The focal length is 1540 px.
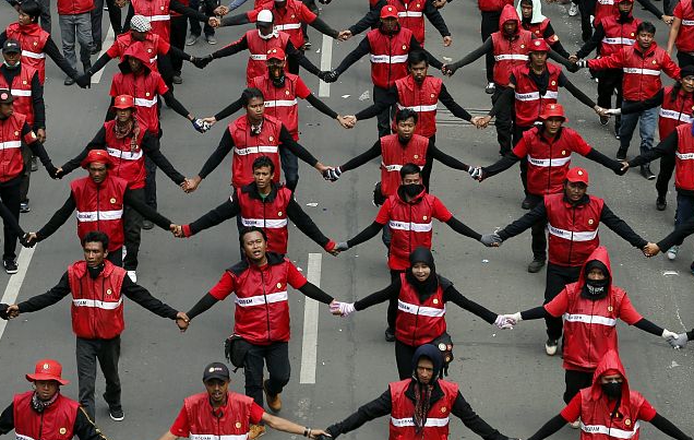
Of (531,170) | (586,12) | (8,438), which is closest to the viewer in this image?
(8,438)

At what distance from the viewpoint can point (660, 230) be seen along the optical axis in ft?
60.1

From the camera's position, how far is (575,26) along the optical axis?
940 inches

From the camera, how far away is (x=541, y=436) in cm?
1227

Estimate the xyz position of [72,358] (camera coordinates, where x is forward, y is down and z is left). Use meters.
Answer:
(15.52, 1.40, 2.78)

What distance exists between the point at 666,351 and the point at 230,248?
5.09 m

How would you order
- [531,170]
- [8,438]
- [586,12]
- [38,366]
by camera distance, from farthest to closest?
[586,12]
[531,170]
[8,438]
[38,366]

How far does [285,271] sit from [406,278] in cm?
109

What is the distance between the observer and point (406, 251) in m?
15.3

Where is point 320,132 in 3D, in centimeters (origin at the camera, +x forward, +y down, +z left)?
(2044, -116, 36)

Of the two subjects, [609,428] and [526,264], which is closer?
[609,428]

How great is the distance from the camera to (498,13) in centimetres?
2149

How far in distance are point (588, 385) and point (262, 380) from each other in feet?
9.79

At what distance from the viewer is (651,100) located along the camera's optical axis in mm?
18465

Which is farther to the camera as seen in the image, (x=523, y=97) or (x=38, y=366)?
(x=523, y=97)

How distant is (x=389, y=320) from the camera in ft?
51.2

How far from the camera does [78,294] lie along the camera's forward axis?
543 inches

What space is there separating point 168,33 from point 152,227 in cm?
336

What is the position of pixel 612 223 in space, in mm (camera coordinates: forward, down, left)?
(15079, 32, -2597)

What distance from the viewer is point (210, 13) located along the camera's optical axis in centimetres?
2252

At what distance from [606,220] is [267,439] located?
12.9 feet

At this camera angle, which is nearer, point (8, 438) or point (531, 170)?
point (8, 438)

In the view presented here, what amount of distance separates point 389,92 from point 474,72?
4194 mm
